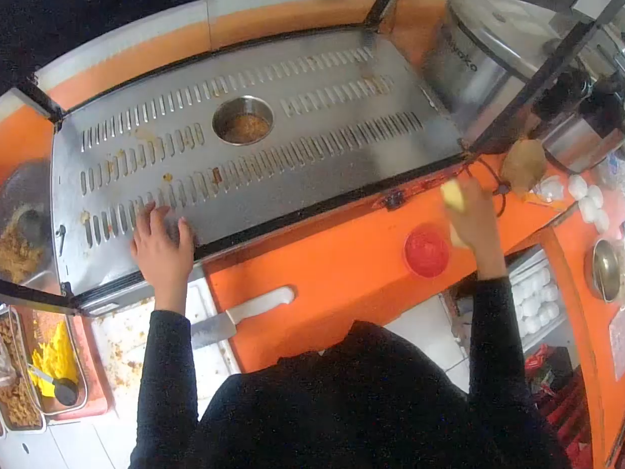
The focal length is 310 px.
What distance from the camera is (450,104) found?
2.102 ft

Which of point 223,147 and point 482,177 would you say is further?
point 482,177

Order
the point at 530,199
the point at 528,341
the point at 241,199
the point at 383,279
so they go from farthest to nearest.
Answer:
the point at 528,341 > the point at 530,199 > the point at 383,279 > the point at 241,199

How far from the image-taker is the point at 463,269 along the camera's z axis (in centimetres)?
59.6

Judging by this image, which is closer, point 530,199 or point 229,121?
point 229,121

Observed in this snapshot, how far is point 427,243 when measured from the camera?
2.022 feet

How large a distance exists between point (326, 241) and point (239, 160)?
250 millimetres

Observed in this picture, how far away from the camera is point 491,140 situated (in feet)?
1.901

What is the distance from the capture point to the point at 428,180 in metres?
0.594

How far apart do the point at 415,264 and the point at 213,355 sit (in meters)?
0.442

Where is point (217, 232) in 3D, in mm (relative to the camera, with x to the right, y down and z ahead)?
(-158, -3, 497)

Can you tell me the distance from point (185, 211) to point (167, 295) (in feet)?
0.506

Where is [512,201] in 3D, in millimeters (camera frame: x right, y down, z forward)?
(557, -88, 724)

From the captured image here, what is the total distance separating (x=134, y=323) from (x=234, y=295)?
226mm

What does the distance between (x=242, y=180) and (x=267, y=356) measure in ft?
1.082

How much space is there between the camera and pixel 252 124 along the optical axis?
1.807 ft

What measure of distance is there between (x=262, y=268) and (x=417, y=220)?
37.0 centimetres

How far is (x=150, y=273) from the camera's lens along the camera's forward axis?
412 millimetres

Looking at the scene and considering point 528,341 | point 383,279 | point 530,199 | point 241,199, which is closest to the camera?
point 241,199

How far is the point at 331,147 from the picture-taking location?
0.557m

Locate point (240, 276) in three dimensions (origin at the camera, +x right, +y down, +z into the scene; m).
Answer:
(-0.141, 0.083, 0.590)

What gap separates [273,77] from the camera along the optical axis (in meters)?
0.600

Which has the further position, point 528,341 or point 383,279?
point 528,341
